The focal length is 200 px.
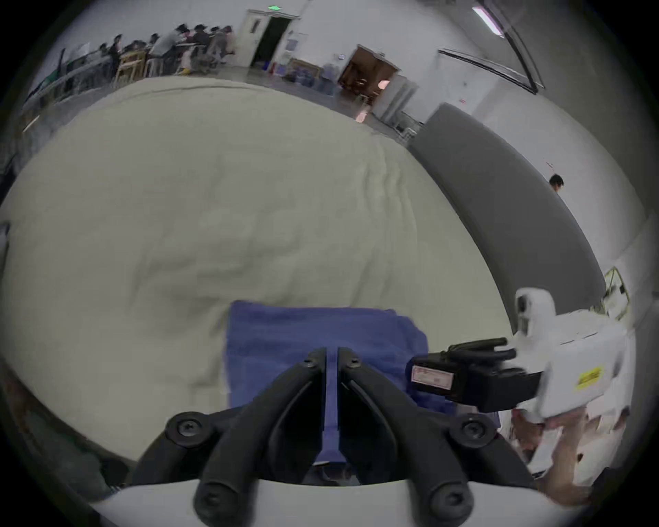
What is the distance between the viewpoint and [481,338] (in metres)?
0.42

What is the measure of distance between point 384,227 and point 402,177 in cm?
45.4

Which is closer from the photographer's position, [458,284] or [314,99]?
[458,284]

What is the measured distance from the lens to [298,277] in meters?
0.27

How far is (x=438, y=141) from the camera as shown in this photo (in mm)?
986

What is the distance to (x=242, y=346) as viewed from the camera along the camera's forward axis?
0.571 ft

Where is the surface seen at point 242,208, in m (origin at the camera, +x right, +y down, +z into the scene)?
(-0.142, -0.091, 0.287)

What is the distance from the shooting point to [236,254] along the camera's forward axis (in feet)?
0.80

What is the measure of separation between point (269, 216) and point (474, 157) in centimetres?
112.0

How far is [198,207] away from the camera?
0.25m

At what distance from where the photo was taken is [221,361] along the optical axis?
16.9 cm

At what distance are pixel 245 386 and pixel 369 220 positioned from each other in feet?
1.28

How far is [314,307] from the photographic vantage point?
253 mm

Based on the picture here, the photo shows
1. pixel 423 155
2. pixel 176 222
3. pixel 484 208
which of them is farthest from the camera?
pixel 423 155

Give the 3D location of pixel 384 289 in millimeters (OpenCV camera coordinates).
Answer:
(96, 44, 334)

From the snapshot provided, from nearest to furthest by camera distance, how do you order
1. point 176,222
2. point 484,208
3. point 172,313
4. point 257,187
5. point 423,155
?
point 172,313 < point 176,222 < point 257,187 < point 484,208 < point 423,155

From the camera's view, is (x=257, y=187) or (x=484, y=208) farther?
(x=484, y=208)

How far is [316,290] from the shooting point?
10.70 inches

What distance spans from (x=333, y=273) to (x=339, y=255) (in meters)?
0.04

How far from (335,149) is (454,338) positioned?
2.138ft

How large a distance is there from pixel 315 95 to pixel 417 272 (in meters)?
5.63

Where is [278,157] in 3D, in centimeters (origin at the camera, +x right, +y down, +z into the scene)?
(-12.0, -25.1, 40.8)
